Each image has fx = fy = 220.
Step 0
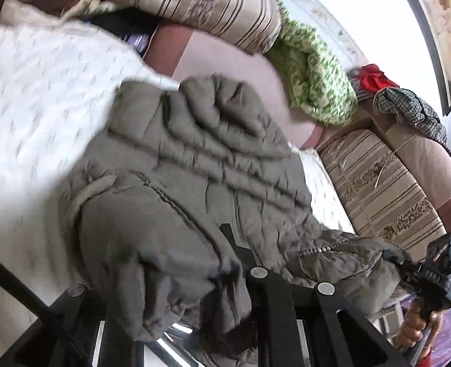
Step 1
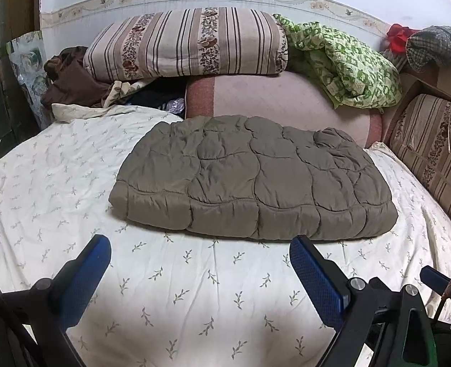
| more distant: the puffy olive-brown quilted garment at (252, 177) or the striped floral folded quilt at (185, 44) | the striped floral folded quilt |
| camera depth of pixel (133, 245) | 12.7 inches |
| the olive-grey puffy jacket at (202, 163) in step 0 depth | 14.1 inches |
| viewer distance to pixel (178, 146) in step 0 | 13.2 inches |
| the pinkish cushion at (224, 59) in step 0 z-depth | 24.9 inches |
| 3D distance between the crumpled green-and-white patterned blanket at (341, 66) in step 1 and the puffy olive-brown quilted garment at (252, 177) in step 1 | 22.4 inches |
